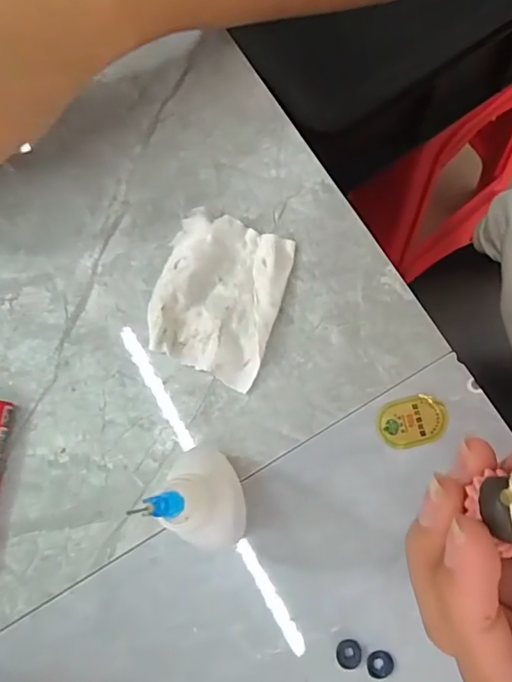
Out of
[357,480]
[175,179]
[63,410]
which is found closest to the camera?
[357,480]

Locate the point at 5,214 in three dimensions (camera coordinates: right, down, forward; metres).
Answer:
(-0.108, -0.054, 0.237)

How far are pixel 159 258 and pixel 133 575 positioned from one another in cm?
12.7

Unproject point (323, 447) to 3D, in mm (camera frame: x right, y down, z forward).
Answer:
(27, 42, 193)

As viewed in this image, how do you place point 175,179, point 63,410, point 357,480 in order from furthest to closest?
point 175,179, point 63,410, point 357,480

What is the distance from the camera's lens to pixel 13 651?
185 mm

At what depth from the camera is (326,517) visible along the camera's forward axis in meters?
0.185

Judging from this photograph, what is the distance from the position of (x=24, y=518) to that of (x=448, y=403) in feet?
0.557

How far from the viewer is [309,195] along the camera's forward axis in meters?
0.224

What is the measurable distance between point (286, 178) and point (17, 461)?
16.2cm

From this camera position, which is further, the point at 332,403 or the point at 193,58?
the point at 193,58

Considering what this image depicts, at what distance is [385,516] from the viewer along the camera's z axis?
182 mm

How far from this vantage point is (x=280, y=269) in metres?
0.210

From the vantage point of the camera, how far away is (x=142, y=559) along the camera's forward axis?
0.619 feet

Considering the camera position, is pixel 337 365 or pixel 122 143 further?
pixel 122 143

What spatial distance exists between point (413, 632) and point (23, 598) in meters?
0.144

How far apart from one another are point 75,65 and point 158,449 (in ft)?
0.472

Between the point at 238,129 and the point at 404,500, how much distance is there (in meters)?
0.175

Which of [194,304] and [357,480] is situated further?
[194,304]

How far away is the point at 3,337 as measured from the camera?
0.723ft

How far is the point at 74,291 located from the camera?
223 mm

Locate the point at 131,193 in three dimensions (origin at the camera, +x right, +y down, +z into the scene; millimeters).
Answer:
(-53, -64, 232)

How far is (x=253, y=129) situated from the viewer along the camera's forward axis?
237 mm
